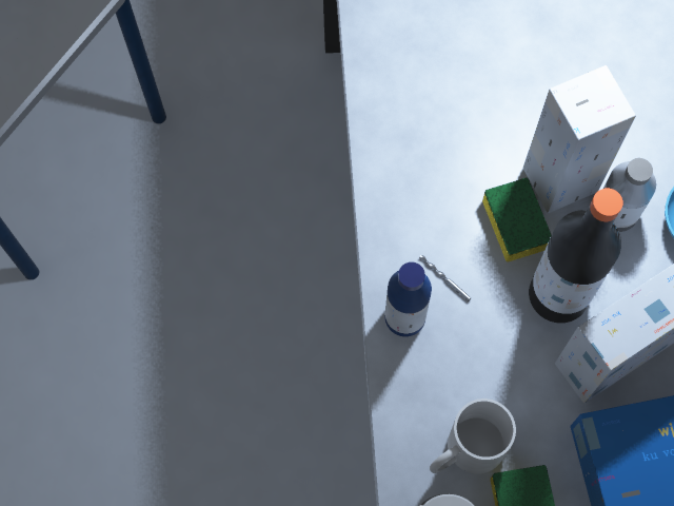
[INFO] the box located at (577,138) range from camera: 1.33 m
[INFO] camera-to-bottle located at (577,259) distance: 1.30 m
[INFO] the spot at (189,370) or the spot at (666,322) in front: the spot at (666,322)
[INFO] the spot at (574,89) range from camera: 1.35 m
[INFO] far object the spot at (622,479) vs the spot at (214,333): the spot at (214,333)
[INFO] measured distance the bottle located at (577,259) to the box located at (577,138): 0.14 m
[INFO] point-to-point distance the spot at (622,479)–the spot at (189,370): 0.97 m
